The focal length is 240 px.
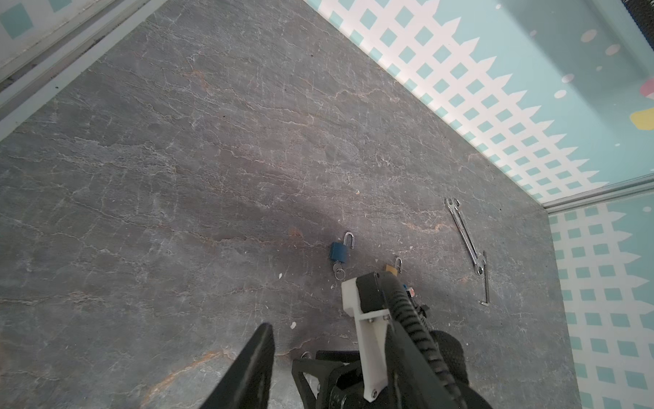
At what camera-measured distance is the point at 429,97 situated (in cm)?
65.4

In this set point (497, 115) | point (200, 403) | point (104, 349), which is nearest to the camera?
point (104, 349)

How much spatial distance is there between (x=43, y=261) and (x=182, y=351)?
0.483ft

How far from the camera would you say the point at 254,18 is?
0.43m

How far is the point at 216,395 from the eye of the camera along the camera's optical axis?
0.06 metres

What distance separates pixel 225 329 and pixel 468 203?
573mm

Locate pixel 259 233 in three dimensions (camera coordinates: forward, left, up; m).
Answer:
(0.327, 0.089, -0.035)

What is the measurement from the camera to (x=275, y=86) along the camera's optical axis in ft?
1.34

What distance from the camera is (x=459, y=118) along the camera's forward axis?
68.2 cm

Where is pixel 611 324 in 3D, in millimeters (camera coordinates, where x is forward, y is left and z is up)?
(627, -729, -288)

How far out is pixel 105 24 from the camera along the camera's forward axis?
1.035ft

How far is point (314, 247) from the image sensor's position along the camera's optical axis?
1.182 feet

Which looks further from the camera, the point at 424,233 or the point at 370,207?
the point at 424,233

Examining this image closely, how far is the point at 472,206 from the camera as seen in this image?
1.961 feet

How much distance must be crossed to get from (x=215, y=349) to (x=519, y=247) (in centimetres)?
74.4

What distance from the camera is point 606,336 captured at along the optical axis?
0.63m

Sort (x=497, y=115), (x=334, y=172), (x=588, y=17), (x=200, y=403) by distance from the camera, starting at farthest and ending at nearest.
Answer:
1. (x=497, y=115)
2. (x=588, y=17)
3. (x=334, y=172)
4. (x=200, y=403)

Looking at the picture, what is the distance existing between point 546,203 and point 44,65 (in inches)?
48.44

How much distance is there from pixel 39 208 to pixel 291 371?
0.30 m

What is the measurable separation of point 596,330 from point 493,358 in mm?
423

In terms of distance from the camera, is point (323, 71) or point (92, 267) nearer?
point (92, 267)

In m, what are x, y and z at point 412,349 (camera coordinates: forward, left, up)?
(0.078, -0.027, -0.043)

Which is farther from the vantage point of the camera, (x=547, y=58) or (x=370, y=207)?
(x=547, y=58)
